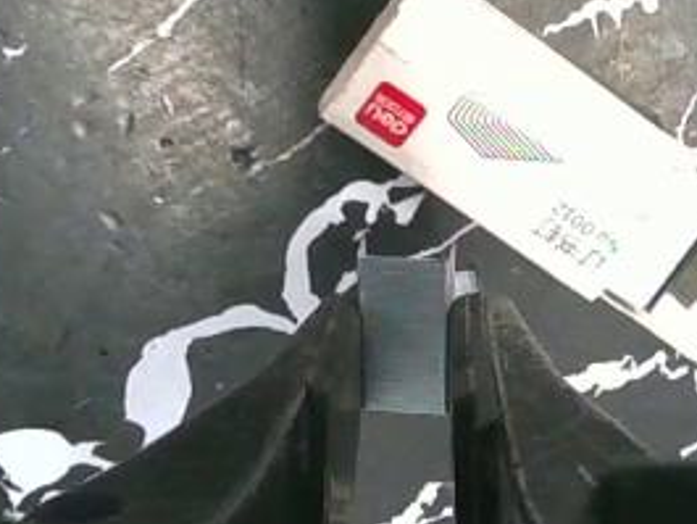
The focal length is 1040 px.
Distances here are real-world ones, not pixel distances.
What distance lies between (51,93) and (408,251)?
6.5 cm

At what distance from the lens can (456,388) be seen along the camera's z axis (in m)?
0.106

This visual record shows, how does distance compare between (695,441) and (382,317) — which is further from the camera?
(695,441)

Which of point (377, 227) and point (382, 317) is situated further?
point (377, 227)

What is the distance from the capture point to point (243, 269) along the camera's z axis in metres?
0.185

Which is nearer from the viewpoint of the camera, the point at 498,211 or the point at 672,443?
the point at 498,211

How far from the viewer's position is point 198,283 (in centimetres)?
18.6

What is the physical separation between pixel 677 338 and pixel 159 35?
10.1cm

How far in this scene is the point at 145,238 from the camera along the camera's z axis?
18.4cm

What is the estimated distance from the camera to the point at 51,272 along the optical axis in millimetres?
186

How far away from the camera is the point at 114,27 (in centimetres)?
17.1

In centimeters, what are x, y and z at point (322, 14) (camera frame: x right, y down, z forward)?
(-0.4, -4.1, 16.9)

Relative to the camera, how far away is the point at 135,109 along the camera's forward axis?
17.6 cm

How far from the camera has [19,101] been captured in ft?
0.576

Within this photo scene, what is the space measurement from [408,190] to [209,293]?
0.040 meters

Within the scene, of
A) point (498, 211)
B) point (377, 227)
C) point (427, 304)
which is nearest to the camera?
point (427, 304)

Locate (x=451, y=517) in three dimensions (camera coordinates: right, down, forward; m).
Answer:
(0.020, 0.049, 0.203)

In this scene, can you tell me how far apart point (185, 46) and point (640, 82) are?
0.076 metres

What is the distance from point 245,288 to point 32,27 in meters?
0.056

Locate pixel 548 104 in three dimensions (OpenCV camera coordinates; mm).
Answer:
(30, -24, 153)

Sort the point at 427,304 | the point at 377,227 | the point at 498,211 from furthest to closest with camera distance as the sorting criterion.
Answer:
the point at 377,227 > the point at 498,211 > the point at 427,304

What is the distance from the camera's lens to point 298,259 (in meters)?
0.184
